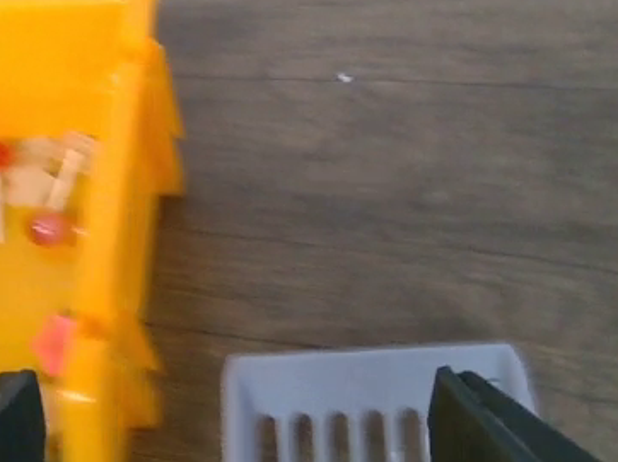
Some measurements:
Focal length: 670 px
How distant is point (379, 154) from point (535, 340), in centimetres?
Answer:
It's about 9.0cm.
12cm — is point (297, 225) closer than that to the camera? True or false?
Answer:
false
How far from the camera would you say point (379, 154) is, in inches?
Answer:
About 10.7in from the camera.
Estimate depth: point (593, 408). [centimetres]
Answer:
Maybe 22.4cm.
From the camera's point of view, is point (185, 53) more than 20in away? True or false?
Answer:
false
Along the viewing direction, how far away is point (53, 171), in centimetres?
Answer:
Its depth is about 25.3cm.
